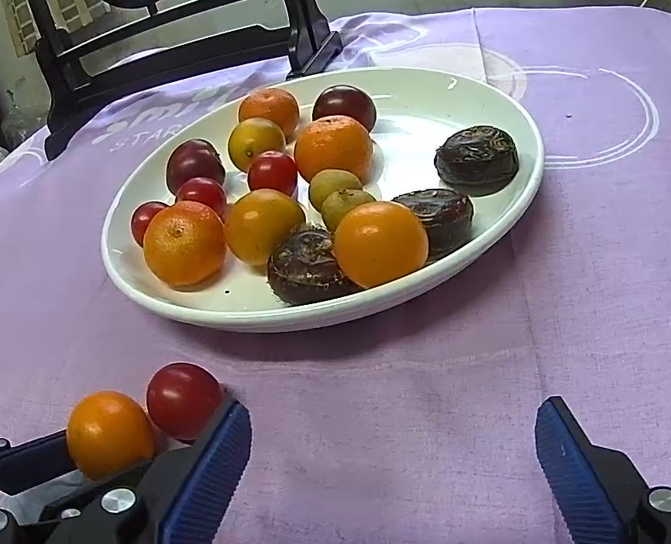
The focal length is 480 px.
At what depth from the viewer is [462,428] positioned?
15.8 cm

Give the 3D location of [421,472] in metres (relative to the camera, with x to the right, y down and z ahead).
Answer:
(0.028, 0.068, 0.151)

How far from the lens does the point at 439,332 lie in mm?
192

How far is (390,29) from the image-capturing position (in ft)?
1.597

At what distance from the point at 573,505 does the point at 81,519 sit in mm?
98

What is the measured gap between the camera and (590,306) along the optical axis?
6.97 inches

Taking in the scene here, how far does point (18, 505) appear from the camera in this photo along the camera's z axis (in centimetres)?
16.7

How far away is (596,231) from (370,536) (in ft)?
0.556

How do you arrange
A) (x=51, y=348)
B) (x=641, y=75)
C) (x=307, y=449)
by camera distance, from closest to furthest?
1. (x=307, y=449)
2. (x=51, y=348)
3. (x=641, y=75)

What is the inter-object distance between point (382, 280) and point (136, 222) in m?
0.153

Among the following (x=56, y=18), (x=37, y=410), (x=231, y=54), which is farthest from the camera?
(x=56, y=18)

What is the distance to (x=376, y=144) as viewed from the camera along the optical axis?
0.305 m

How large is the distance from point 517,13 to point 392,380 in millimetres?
458

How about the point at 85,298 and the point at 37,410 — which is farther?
the point at 85,298

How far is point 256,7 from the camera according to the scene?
1013 mm

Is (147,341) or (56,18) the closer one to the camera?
(147,341)

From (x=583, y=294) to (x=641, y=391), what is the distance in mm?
52

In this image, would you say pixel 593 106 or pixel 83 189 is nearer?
pixel 593 106

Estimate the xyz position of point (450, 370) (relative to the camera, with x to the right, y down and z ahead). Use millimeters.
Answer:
(44, 38, 178)

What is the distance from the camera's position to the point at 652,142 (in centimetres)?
23.9

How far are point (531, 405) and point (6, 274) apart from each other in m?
0.382

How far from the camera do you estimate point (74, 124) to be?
544mm

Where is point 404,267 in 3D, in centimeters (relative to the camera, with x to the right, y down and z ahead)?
(2.5, -0.2, 17.5)
